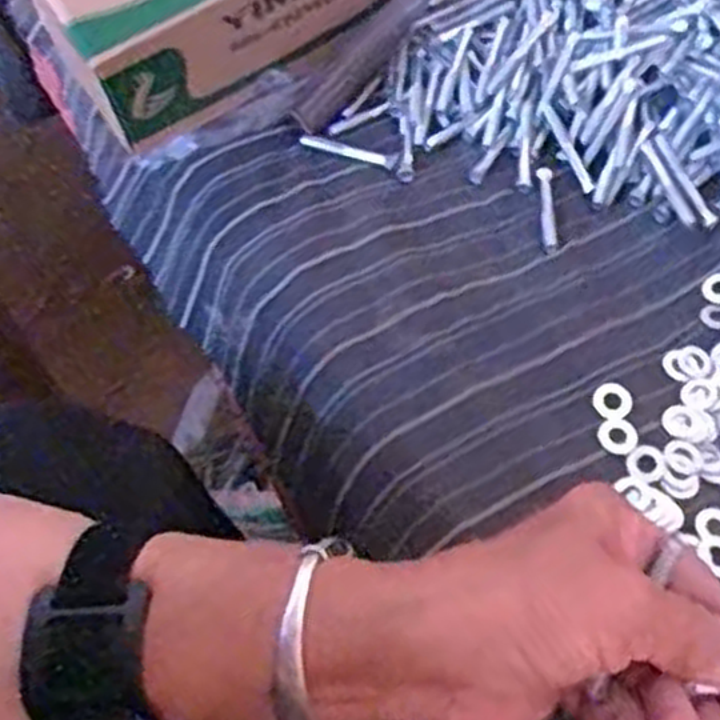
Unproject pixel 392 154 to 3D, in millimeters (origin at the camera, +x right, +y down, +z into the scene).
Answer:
(19, -115, 535)

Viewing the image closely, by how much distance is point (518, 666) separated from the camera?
308 mm

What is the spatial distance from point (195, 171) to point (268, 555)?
0.290m

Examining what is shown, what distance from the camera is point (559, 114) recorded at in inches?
21.17

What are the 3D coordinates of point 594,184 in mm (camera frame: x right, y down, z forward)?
(128, -96, 520)

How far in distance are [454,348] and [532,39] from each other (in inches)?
8.16

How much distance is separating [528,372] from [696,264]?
113 mm

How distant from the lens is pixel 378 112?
1.810 ft

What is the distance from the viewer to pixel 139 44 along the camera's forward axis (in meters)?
0.494

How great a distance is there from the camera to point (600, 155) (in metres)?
0.524

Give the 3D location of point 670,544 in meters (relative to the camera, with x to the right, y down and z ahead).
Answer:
(0.105, 0.061, 0.338)

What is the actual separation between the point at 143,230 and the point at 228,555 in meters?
0.305

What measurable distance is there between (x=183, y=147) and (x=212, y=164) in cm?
2.2

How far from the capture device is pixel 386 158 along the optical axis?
0.531 m

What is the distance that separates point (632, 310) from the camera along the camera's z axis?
0.474 meters

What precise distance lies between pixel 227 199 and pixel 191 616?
27.6 cm

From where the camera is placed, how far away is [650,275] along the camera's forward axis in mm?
485

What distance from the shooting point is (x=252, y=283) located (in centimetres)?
50.4
